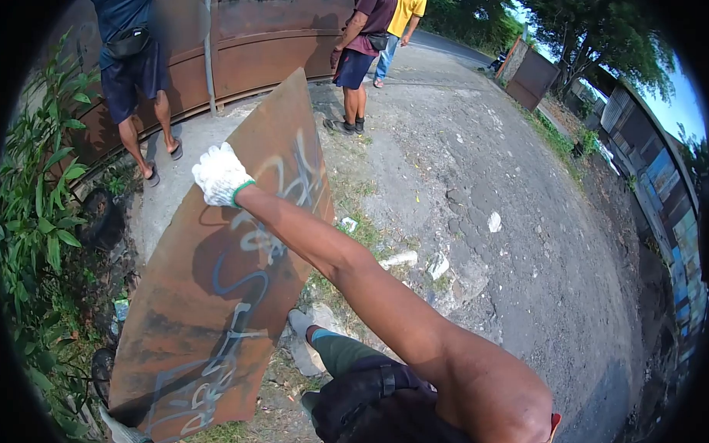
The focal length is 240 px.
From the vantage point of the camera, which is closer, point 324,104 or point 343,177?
point 343,177

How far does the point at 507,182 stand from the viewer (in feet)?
7.708

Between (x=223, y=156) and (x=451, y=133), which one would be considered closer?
(x=223, y=156)

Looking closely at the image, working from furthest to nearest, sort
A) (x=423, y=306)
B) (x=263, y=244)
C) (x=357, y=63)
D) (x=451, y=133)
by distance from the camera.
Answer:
(x=451, y=133)
(x=357, y=63)
(x=263, y=244)
(x=423, y=306)

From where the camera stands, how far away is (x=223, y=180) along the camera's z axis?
14.00 inches

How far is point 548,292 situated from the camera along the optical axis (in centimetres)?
173.6

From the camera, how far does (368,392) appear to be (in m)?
0.384

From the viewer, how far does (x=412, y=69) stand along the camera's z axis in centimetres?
319.4

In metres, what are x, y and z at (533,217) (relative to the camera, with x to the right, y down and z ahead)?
(2.073, -0.058, 2.169)

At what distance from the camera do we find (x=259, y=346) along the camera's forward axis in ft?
3.002

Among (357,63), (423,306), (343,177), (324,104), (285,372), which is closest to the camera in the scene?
(423,306)

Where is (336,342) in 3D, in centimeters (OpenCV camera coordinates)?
(-5.4, 35.9, 63.4)

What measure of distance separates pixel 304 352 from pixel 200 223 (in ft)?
3.057

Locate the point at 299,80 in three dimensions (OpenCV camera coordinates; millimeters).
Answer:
(-172, -444, 636)

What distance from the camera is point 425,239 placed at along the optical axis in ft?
5.516

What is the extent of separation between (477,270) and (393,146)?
1.302 meters

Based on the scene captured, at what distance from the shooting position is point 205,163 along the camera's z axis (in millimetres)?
380

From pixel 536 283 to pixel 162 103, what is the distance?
10.737 feet

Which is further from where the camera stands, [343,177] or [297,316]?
[343,177]

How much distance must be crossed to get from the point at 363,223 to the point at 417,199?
57.5cm

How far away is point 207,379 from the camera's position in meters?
0.541

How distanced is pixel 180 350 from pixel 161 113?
124.8cm

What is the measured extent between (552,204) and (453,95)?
2.256m
